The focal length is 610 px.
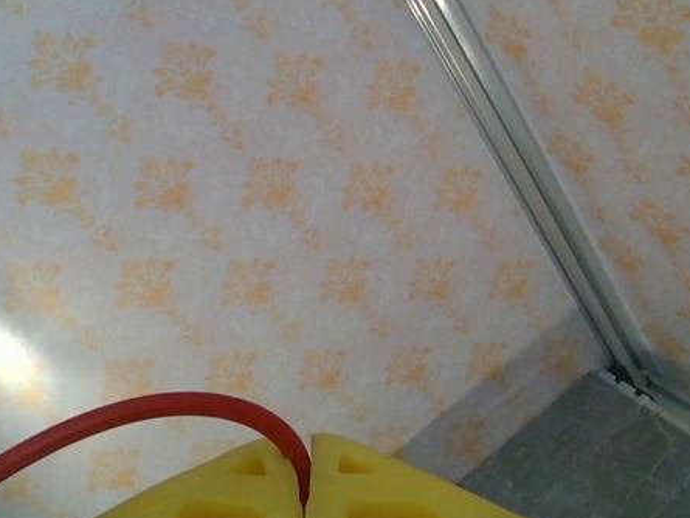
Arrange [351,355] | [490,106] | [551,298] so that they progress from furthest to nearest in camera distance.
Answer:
[551,298], [351,355], [490,106]

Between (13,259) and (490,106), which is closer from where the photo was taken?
(13,259)

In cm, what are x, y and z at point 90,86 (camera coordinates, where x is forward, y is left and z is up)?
(46.6, 20.3, 13.8)

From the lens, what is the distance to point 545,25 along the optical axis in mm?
450

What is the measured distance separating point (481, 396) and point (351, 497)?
2.122ft

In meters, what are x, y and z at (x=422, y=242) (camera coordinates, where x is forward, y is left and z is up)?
(0.608, -0.076, 0.017)

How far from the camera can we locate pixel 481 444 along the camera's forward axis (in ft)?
2.310

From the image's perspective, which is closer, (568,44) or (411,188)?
(568,44)

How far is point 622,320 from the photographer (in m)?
0.679

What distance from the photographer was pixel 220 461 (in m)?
0.081

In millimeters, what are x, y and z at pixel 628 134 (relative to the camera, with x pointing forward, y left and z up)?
(461, -212, 94)

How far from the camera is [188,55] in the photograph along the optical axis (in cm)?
48.4

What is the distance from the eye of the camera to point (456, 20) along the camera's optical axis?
519 millimetres

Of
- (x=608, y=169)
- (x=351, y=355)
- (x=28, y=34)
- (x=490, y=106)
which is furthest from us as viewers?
(x=351, y=355)

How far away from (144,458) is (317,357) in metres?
0.191

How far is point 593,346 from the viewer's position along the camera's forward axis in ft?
2.366

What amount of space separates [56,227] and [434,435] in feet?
1.472

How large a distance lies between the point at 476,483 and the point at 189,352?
35.5cm

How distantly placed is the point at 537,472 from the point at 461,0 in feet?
1.569

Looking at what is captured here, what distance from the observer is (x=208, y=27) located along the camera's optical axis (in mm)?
482

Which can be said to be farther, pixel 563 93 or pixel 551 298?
pixel 551 298

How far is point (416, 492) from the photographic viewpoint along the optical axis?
74 mm

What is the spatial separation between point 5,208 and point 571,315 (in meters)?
0.584
